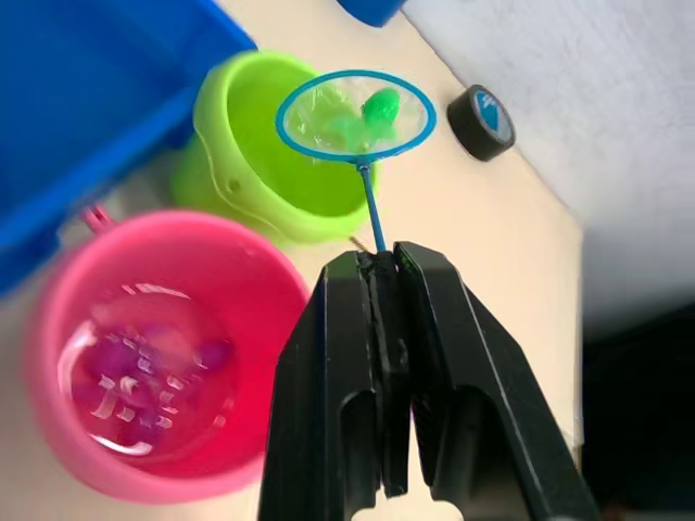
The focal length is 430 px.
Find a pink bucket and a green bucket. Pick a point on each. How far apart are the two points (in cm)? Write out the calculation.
Pink bucket: at (199, 255), depth ≈ 20.7 cm
Green bucket: at (240, 174), depth ≈ 21.0 cm
Gap in the image plane ≈ 4.5 cm
Depth gap = 21.0 - 20.7 = 0.3 cm
Distance = √(gap in the image plane² + depth gap²) = √(4.5² + 0.3²) = 4.5 cm
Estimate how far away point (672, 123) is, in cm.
58.1
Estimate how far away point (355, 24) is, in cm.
51.4
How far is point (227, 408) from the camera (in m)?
0.22
